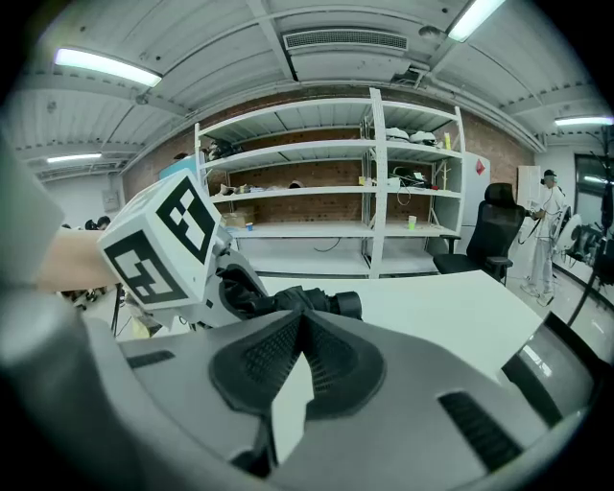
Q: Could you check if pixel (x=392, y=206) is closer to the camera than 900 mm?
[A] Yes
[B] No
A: B
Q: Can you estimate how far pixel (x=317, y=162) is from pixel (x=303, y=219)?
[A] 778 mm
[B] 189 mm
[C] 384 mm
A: A
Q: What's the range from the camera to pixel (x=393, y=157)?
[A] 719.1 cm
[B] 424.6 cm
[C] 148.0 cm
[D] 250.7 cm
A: C
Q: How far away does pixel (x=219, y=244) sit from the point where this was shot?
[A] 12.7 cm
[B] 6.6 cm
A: A
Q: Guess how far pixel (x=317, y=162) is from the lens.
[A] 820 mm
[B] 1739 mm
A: B
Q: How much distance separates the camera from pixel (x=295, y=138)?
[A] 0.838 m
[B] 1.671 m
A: B
